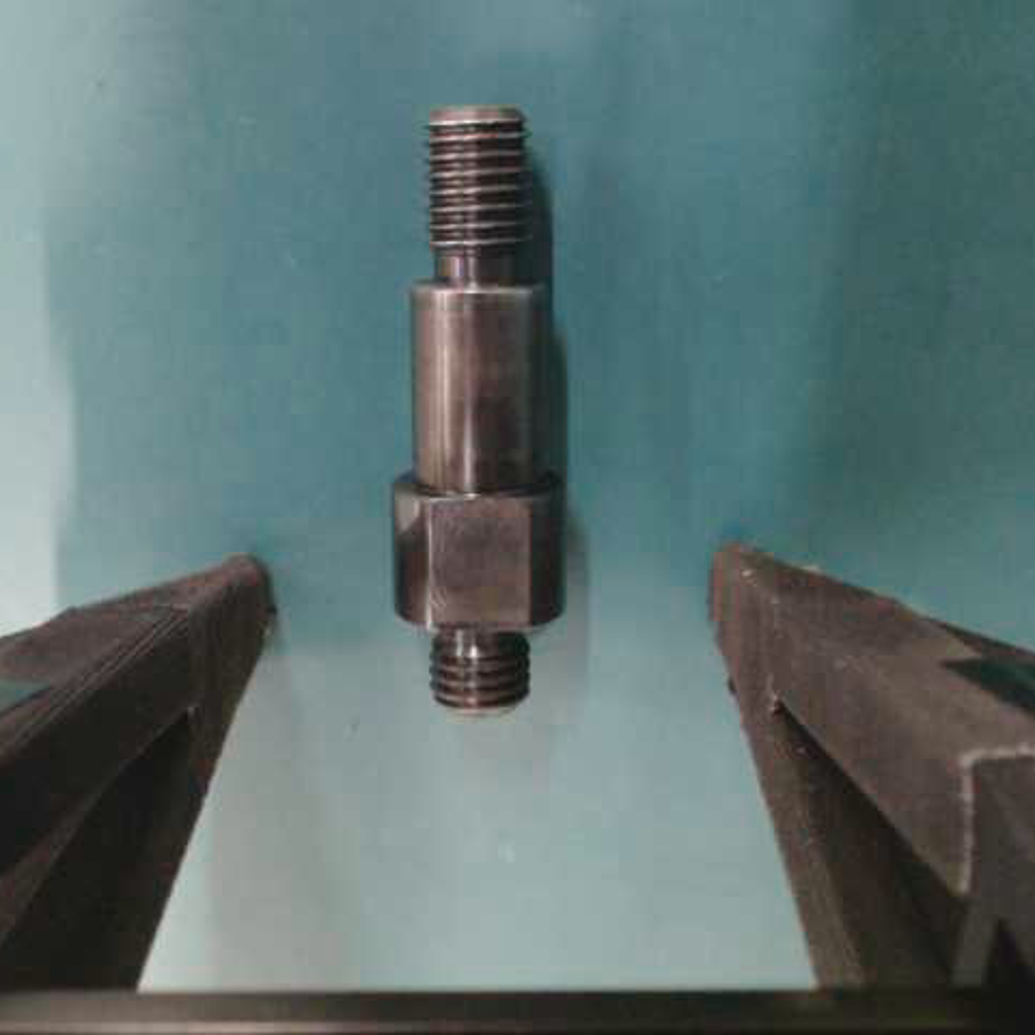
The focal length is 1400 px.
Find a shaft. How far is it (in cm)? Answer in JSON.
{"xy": [481, 410], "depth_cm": 15.0}
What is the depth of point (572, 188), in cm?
15.4
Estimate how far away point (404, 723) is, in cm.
17.4
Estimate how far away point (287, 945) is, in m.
0.183
